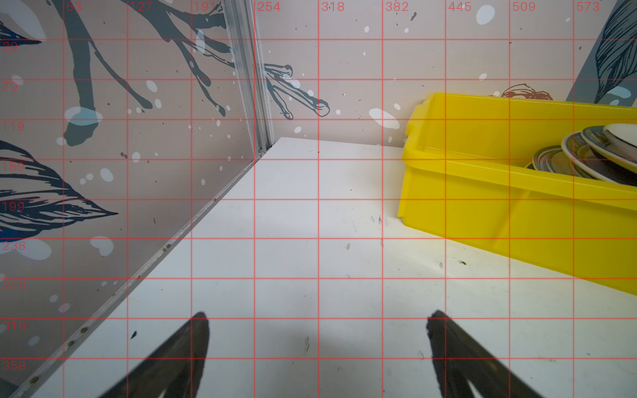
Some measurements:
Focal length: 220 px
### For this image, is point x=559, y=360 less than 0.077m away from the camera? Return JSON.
{"result": false}

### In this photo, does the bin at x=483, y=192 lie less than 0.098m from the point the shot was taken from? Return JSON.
{"result": false}

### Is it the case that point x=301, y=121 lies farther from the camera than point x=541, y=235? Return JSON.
{"result": true}

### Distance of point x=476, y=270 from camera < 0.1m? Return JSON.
{"result": false}

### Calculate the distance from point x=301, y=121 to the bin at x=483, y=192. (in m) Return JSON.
{"result_m": 0.376}

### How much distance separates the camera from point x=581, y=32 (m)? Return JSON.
{"result_m": 0.320}

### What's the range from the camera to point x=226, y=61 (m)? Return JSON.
{"result_m": 0.410}

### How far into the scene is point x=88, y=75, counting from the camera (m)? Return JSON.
{"result_m": 0.229}

